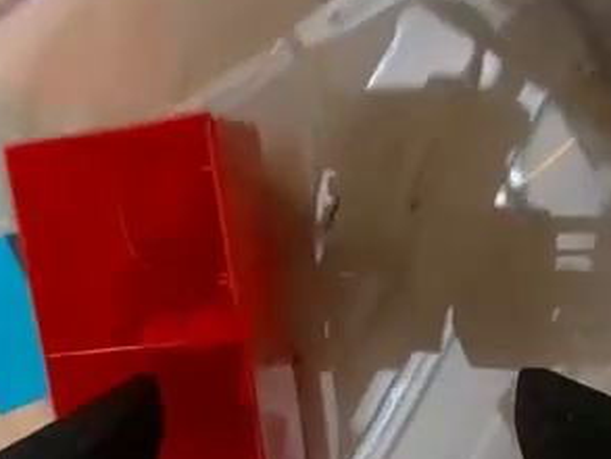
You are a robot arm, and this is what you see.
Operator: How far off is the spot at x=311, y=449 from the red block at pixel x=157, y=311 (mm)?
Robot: 70 mm.
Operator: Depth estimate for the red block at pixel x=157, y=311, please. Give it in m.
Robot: 0.106 m.
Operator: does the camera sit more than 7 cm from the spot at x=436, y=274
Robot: Yep.
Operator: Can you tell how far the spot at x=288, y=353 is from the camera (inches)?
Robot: 5.8 in.
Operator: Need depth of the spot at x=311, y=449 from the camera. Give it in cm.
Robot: 15.8 cm.
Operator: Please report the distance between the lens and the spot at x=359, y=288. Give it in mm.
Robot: 154 mm.
